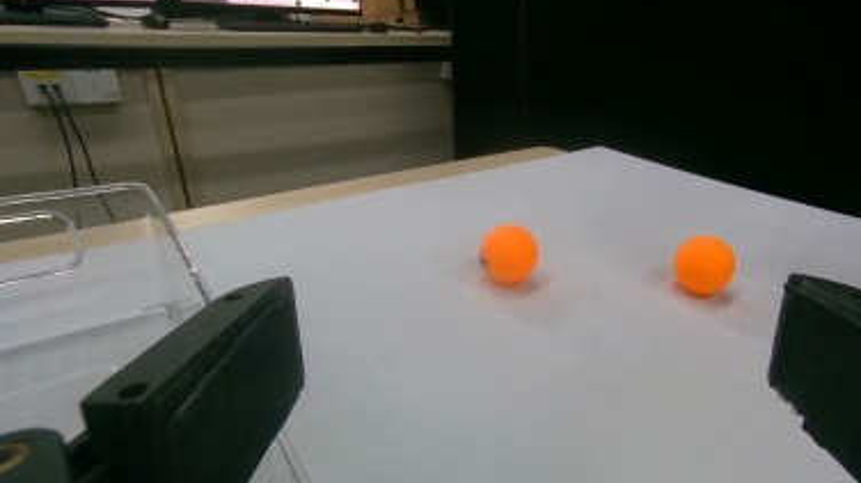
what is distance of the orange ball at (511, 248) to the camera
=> about 32.4cm
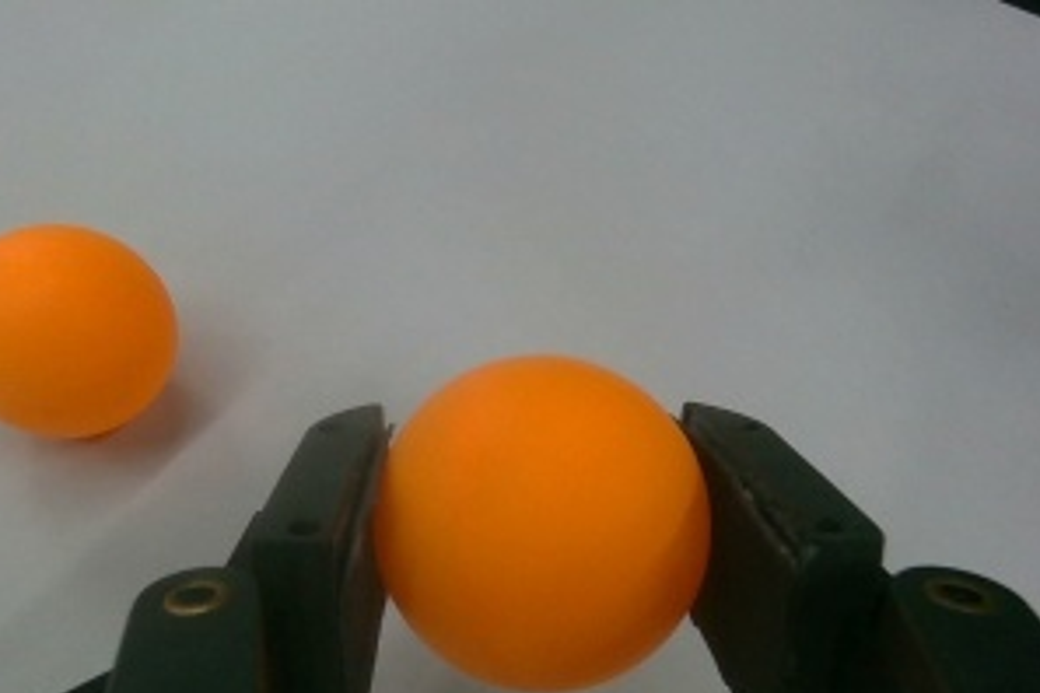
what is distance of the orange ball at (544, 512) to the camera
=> about 6.8cm
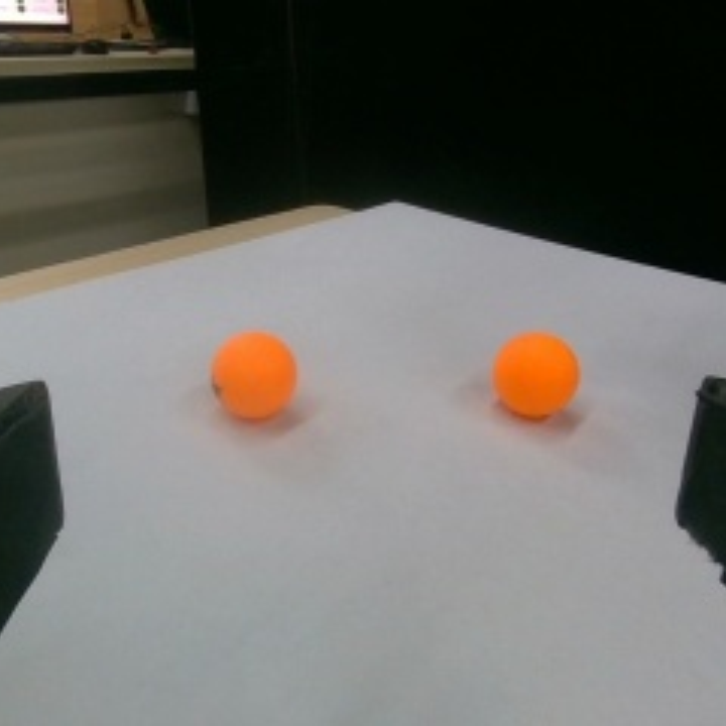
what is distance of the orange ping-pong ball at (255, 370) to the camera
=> about 29.2cm
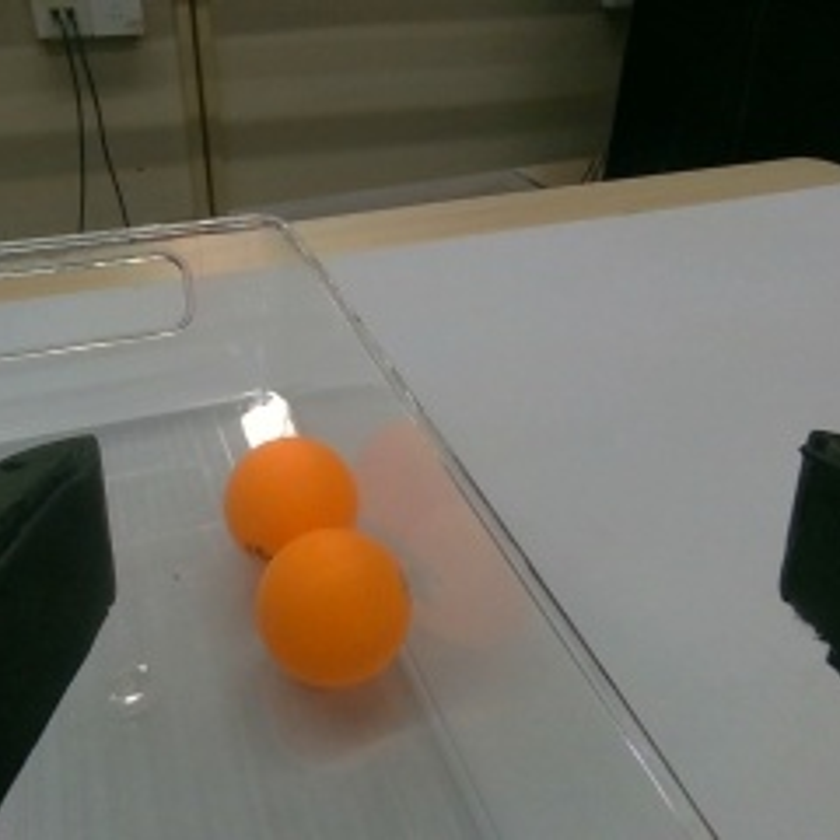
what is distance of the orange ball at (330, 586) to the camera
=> about 18.3cm
